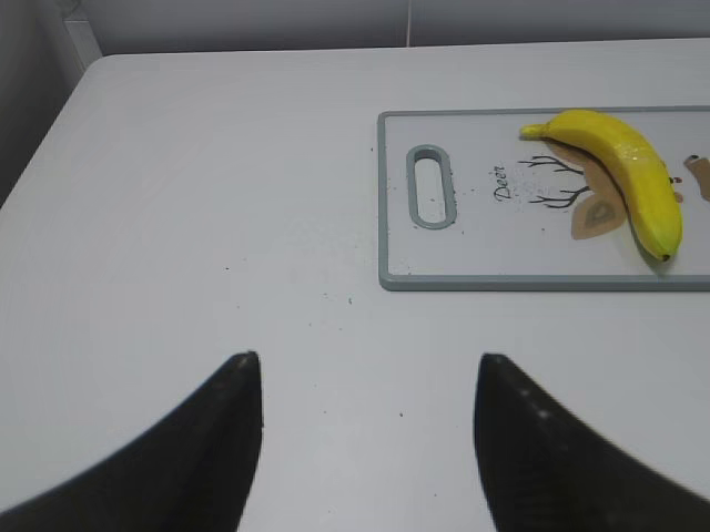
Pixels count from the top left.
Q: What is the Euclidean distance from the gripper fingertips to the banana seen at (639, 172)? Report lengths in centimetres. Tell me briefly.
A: I estimate 41.5 centimetres.
